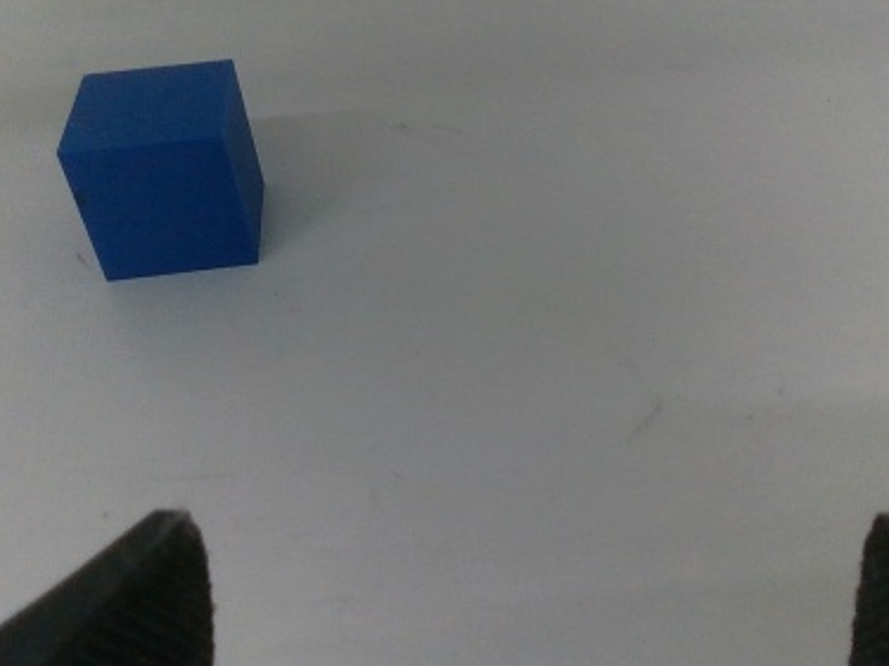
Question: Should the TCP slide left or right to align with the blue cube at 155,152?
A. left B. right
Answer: A

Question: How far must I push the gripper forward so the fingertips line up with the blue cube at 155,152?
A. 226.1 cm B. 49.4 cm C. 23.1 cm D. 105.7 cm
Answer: C

